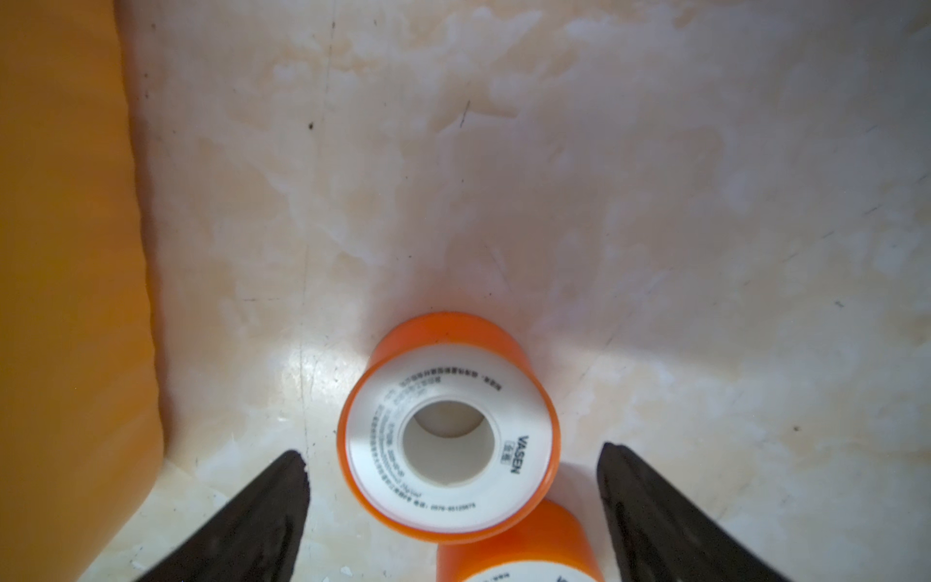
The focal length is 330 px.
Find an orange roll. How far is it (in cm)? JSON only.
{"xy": [447, 433], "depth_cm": 13.4}
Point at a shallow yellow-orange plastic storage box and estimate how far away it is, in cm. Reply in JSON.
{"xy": [79, 391], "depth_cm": 9.2}
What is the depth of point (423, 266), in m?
0.120
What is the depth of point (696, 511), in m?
0.068
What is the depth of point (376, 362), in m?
0.103
